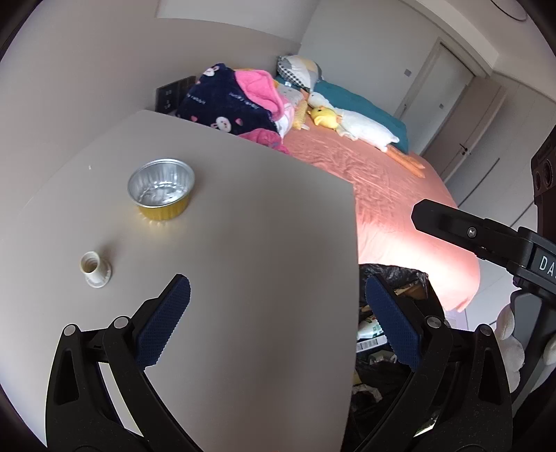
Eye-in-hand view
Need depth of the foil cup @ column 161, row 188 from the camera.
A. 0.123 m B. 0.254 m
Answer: B.
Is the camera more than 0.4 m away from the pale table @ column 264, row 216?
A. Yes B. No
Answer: B.
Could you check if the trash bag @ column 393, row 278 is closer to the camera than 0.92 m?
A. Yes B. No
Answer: A.
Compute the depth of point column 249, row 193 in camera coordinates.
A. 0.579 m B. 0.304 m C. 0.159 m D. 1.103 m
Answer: B.
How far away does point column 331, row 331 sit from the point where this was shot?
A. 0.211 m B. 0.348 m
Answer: A.
